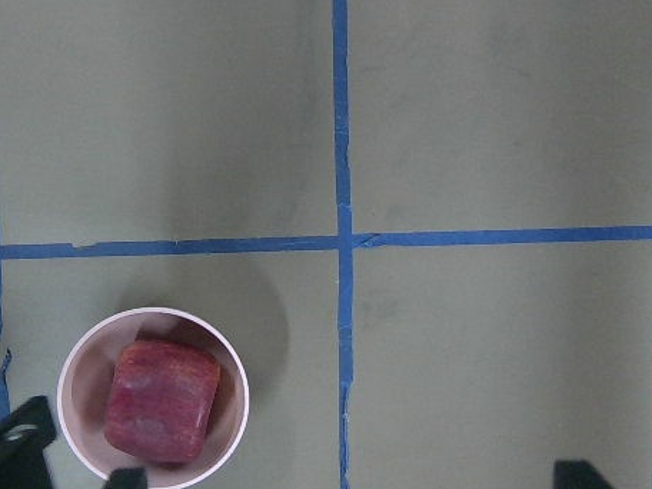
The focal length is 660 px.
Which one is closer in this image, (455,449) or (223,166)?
(223,166)

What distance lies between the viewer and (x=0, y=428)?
0.317m

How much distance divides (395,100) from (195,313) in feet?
0.672

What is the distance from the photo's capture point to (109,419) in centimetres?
40.9

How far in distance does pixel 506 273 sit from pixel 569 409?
11.3 centimetres

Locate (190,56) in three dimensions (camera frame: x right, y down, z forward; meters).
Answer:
(-0.092, -0.128, 0.447)

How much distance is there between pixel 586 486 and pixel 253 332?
353mm

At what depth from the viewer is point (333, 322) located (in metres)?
0.476

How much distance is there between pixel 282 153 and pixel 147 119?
0.311 ft

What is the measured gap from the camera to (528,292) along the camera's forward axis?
1.595ft

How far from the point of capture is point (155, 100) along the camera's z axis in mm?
448

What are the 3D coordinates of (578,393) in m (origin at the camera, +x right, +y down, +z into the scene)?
(0.185, 0.110, 0.498)

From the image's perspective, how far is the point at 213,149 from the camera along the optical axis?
0.455 metres

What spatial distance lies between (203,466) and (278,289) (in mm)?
128

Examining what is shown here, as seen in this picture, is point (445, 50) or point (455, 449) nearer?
point (445, 50)

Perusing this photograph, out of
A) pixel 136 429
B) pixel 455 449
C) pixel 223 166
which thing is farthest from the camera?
pixel 455 449

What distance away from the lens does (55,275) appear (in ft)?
1.489

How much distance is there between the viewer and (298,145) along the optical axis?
18.12 inches

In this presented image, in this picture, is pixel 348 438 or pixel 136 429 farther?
pixel 348 438

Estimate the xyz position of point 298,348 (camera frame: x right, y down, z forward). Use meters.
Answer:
(-0.020, 0.074, 0.476)

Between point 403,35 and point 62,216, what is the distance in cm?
26.7

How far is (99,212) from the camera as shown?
0.452 metres

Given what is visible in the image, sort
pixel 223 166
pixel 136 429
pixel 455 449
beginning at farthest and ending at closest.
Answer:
pixel 455 449
pixel 223 166
pixel 136 429
